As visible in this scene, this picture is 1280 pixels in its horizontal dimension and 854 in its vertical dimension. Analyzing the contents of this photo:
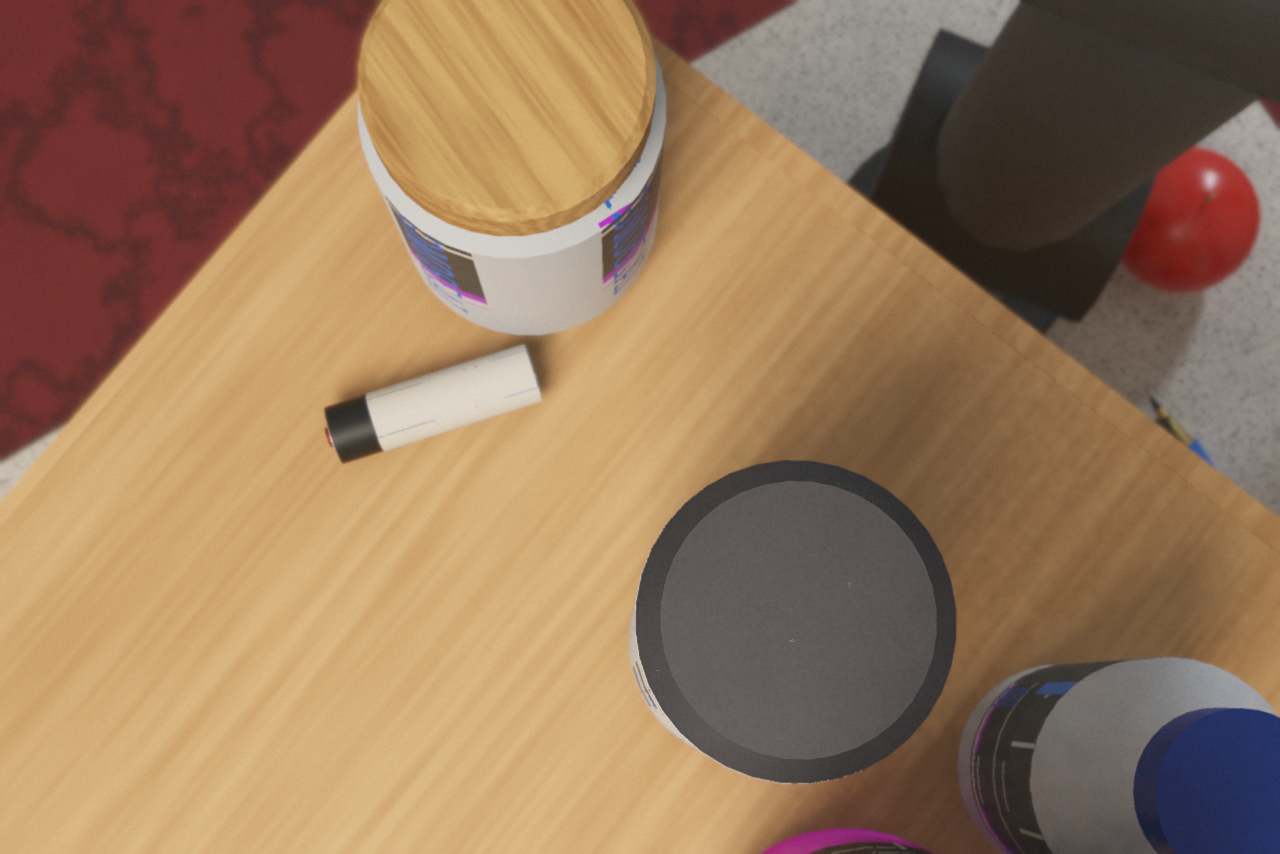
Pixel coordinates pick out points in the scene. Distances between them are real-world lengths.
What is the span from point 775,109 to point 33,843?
60.5 cm

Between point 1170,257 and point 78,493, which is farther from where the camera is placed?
point 1170,257

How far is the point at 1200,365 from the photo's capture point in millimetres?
893

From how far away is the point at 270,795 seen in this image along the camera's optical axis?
41.0 centimetres

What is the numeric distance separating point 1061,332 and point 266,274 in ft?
1.831

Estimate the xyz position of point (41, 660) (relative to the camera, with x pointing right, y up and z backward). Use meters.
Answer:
(-0.141, -0.055, -0.414)

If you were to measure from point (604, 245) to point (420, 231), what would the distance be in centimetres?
3.8

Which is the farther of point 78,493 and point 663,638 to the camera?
point 78,493

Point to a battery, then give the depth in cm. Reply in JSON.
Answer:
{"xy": [431, 404], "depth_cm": 41.0}

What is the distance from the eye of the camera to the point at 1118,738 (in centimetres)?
31.5

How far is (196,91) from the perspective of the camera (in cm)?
174.7

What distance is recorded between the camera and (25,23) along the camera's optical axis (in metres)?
1.755

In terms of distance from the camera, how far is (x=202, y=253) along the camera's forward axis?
1.722 m

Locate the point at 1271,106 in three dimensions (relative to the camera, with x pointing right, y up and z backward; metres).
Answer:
(0.634, 0.322, -1.761)

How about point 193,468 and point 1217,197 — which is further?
point 1217,197

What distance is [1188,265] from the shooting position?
2.770 feet

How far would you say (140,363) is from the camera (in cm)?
42.5

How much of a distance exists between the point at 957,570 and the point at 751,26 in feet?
4.644
